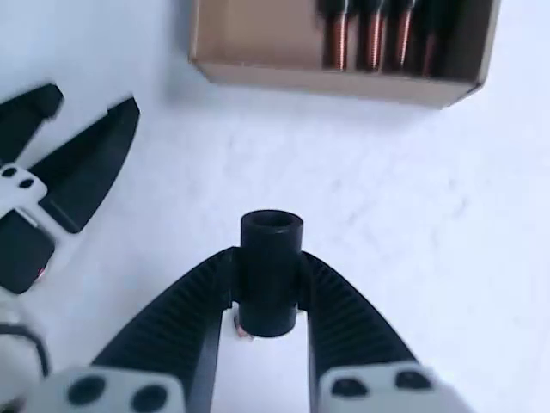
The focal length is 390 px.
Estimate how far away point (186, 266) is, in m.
0.270
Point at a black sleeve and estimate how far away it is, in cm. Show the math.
Location: (271, 280)
Edges: (262, 337), (280, 210)
Apparent size = √((280 − 262)² + (337 − 210)²) = 128 px
Actual size ≈ 4.5 cm
Depth = focal length × actual size ÷ apparent size = 390 × 4.5 ÷ 128 = 13.7 cm
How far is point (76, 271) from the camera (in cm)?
27.9
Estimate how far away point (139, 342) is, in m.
0.089
